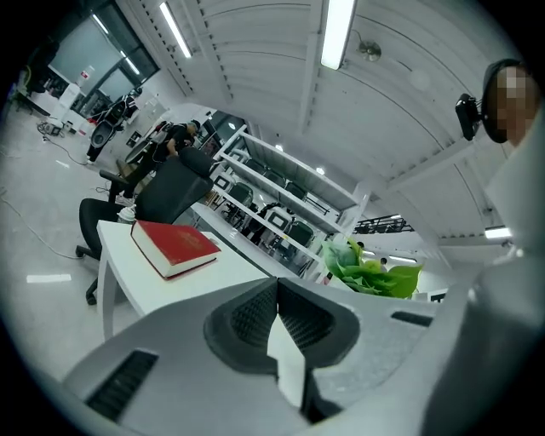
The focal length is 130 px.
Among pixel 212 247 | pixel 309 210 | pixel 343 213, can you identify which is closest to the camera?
pixel 212 247

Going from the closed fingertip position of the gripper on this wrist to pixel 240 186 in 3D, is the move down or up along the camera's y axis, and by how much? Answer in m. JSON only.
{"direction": "up", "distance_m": 0.422}

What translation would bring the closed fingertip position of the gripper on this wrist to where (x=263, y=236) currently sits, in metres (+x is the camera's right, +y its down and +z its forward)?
(-0.275, 0.458, 2.984)

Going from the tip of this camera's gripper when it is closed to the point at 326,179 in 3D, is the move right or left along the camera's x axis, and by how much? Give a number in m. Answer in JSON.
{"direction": "right", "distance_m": 0.608}

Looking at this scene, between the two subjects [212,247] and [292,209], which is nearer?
[212,247]

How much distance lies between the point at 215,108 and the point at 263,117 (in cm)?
146.8

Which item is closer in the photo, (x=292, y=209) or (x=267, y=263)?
(x=267, y=263)

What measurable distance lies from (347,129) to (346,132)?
0.183 feet

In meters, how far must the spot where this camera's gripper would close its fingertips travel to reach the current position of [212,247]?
0.403

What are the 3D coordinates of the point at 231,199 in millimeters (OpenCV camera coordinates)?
(-504, -183, 1446)

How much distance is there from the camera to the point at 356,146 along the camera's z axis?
174.8 cm

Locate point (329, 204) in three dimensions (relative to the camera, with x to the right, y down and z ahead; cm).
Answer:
(88.5, -17.1, 199.0)

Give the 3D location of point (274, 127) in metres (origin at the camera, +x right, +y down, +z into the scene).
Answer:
(0.002, -1.699, 2.196)

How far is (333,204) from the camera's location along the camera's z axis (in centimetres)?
189.1

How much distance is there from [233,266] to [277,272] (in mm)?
1027

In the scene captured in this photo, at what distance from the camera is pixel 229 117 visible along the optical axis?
186.69 inches

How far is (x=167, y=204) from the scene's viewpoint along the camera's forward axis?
2.335 feet

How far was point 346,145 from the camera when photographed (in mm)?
1871

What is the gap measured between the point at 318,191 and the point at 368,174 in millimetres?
1079

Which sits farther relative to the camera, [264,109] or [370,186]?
[264,109]

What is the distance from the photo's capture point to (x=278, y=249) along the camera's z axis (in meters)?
4.931

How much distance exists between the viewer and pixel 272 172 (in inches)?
62.41

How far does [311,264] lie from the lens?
179.9cm

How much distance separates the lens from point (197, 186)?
791 mm

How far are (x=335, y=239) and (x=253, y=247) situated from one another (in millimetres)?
1157

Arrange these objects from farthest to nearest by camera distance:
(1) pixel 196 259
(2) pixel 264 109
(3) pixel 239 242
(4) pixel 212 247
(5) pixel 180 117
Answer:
(5) pixel 180 117 > (2) pixel 264 109 > (3) pixel 239 242 > (4) pixel 212 247 > (1) pixel 196 259

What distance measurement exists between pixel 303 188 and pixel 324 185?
0.908ft
